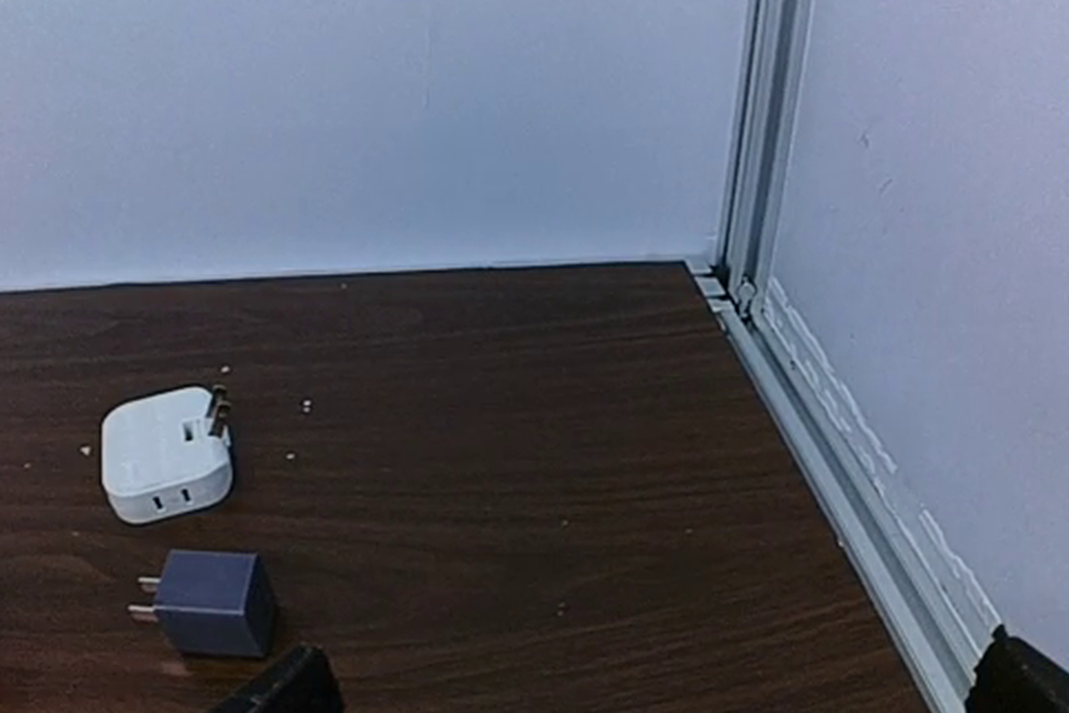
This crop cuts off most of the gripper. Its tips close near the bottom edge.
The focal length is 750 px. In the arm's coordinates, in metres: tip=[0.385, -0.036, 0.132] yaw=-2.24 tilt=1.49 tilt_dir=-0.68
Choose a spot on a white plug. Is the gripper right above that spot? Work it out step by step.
White plug: at (164, 457)
Spot straight below the gripper: below the picture
Gap right in the picture ≈ -0.195 m
Gap up in the picture ≈ 0.144 m
Picture right, in the arm's axes = (cos(yaw), sin(yaw)) = (cos(-2.24), sin(-2.24)) = (-0.620, -0.784)
Picture up, in the arm's axes = (-sin(yaw), cos(yaw)) = (0.784, -0.620)
Move = gap right * picture right + gap up * picture up = -0.195 * (-0.620, -0.784) + 0.144 * (0.784, -0.620) = (0.234, 0.064) m
New position = tip + move = (0.385, -0.036) + (0.234, 0.064) = (0.619, 0.028) m
Length of the move = sqrt(0.234^2 + 0.064^2) = 0.243 m
Lined up (within 0.02 m)? 0.243 >= 0.02, so no
